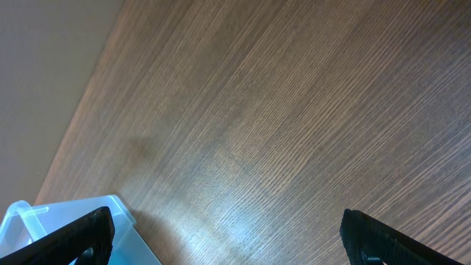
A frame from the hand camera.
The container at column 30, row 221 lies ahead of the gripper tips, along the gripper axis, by 0.140 m.
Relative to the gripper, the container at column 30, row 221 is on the left.
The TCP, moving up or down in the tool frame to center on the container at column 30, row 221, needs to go 0.146 m down.
